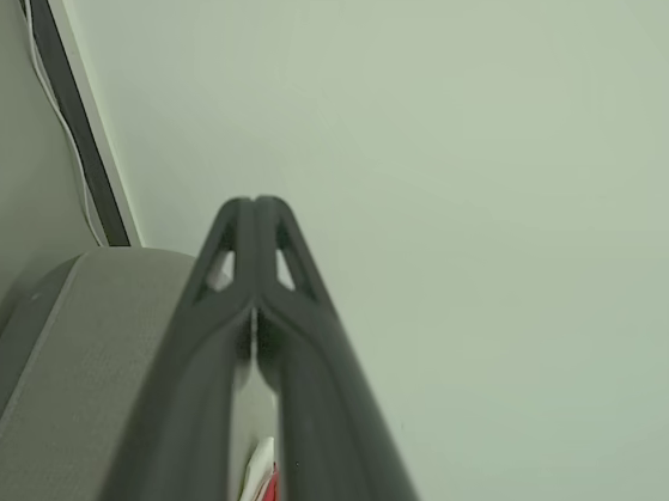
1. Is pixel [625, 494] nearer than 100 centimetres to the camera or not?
No
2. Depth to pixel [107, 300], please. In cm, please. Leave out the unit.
68.8
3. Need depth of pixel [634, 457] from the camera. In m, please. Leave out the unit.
1.326
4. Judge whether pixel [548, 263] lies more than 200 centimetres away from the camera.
No
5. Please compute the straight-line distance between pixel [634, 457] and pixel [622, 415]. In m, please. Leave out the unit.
0.155
